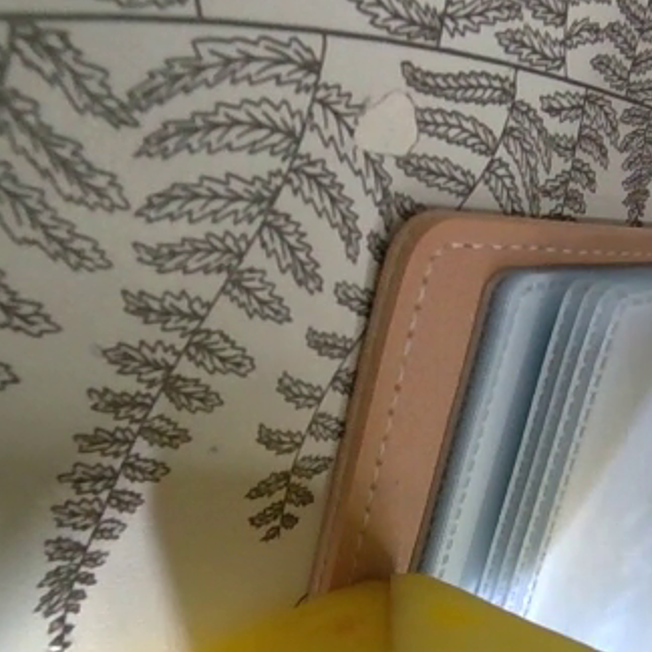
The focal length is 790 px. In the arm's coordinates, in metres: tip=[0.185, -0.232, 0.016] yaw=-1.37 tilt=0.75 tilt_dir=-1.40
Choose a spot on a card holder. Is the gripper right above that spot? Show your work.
Card holder: at (401, 391)
Where the gripper would land: (366, 597)
Gap right in the picture ≈ 0.002 m
Gap up in the picture ≈ 0.031 m
Picture right, in the arm's axes = (cos(yaw), sin(yaw)) = (cos(-1.37), sin(-1.37)) = (0.199, -0.980)
Picture up, in the arm's axes = (-sin(yaw), cos(yaw)) = (0.980, 0.199)
Move = gap right × picture right + gap up × picture up = 0.002 × (0.199, -0.980) + 0.031 × (0.980, 0.199) = (0.031, 0.004) m
Target = tip + move = (0.185, -0.232) + (0.031, 0.004) = (0.216, -0.228) m
Length of the move = √(0.031² + 0.004²) = 0.031 m
Lined up (within 0.02 m)? 0.031 ≥ 0.02, so no
